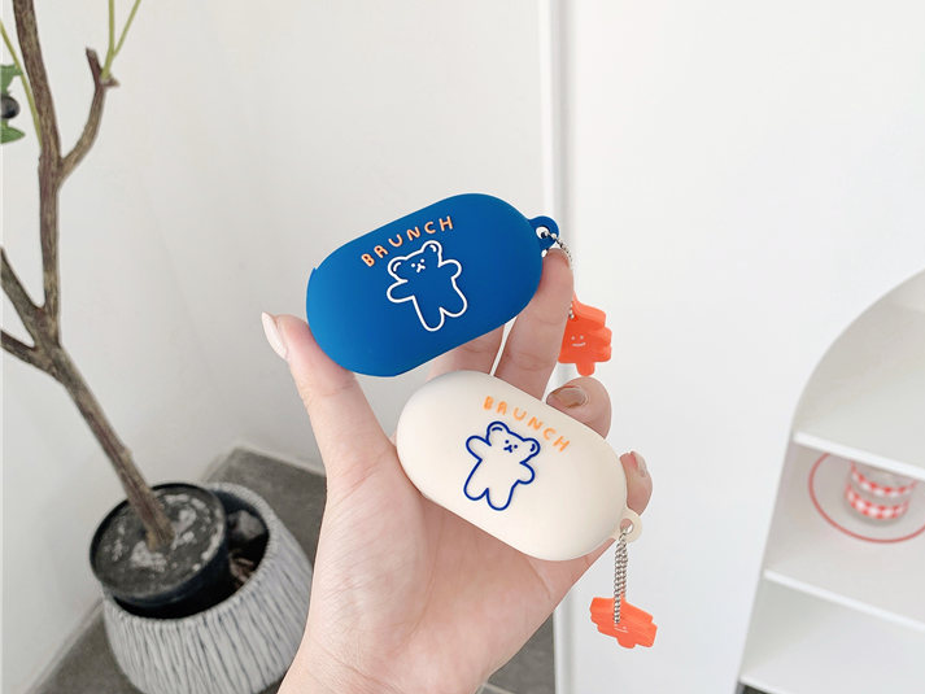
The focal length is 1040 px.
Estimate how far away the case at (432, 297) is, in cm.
31.3
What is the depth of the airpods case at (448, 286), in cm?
31.3
